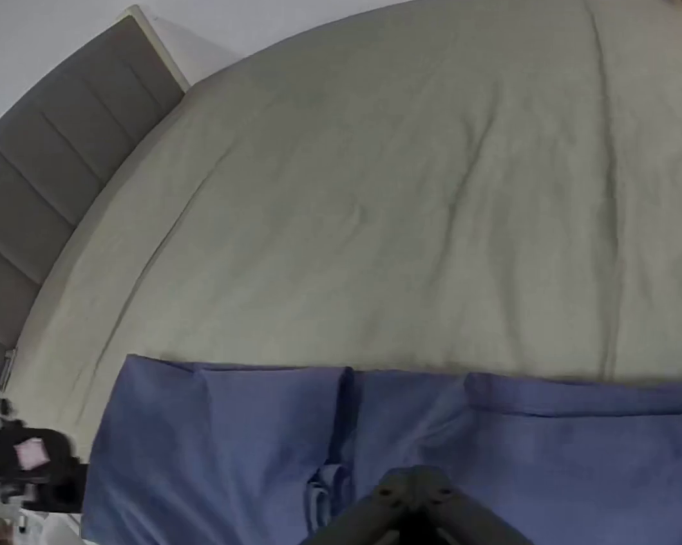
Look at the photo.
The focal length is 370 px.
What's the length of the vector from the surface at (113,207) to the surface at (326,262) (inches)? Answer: 23.2 inches
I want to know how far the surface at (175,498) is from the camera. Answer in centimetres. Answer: 20.5 centimetres
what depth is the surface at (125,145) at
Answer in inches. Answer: 35.5 inches
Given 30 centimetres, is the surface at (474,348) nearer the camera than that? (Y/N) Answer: Y
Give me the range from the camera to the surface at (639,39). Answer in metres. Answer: 0.348 metres
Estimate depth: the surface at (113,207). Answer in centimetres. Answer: 64.9 centimetres
